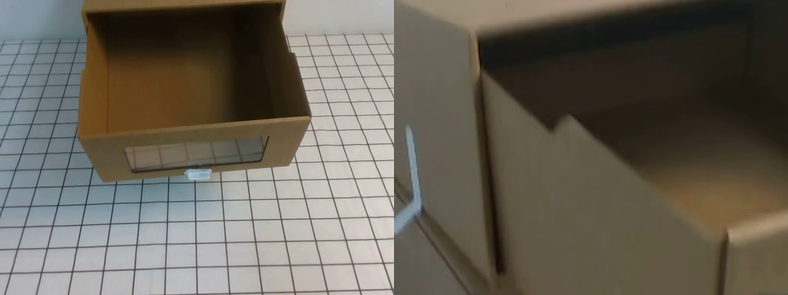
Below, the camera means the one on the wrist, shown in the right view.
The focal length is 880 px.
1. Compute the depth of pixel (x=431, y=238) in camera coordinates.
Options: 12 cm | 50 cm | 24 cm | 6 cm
50 cm
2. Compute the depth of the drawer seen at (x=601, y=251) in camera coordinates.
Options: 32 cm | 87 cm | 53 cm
32 cm
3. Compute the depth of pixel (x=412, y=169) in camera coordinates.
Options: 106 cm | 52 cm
52 cm
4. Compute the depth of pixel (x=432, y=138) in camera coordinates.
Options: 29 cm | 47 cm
47 cm
